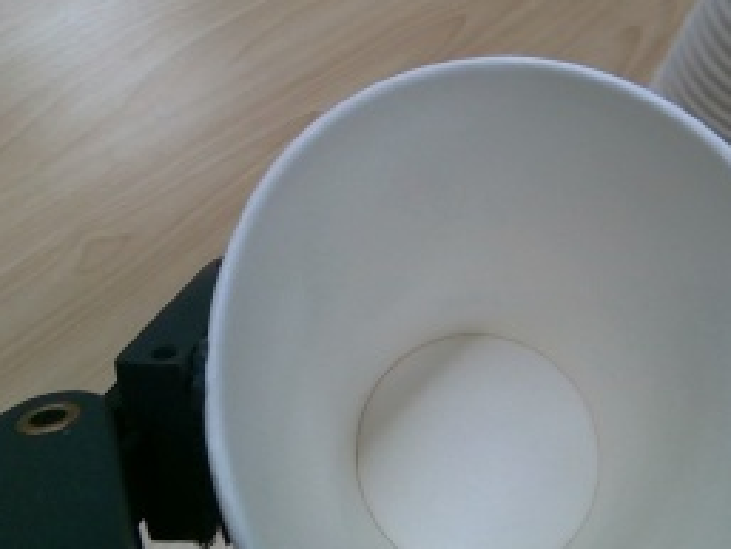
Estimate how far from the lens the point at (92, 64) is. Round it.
27 centimeters.
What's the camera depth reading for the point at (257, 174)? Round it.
25 centimeters.
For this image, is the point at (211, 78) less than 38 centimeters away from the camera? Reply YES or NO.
YES.
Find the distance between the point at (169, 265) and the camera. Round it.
23 centimeters.
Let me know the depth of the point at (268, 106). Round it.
27 centimeters.
